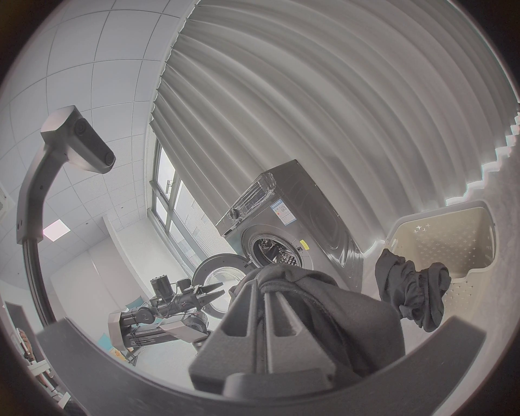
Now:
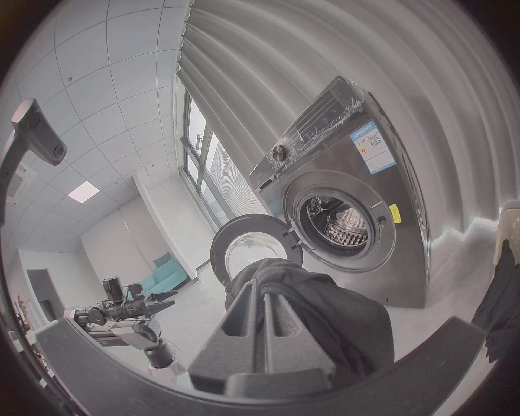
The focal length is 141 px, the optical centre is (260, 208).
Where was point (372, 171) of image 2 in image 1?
[285, 224]
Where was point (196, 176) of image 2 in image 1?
[164, 217]
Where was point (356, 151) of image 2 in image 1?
[275, 214]
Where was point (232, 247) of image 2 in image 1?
[208, 280]
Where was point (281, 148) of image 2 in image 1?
[234, 211]
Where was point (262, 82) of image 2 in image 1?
[222, 147]
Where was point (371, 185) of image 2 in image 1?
[287, 231]
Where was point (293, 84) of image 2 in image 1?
[245, 149]
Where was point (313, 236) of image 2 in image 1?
[266, 264]
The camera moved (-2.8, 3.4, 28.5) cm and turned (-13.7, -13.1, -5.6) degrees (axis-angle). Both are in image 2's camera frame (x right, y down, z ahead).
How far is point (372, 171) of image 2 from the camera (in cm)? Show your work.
Same point in image 1: (285, 224)
Lens distortion: too large to triangulate
Depth by eye ~ 27.8 cm
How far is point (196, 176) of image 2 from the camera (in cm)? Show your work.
Same point in image 1: (164, 217)
Lens distortion: too large to triangulate
Depth by eye ~ 352.0 cm
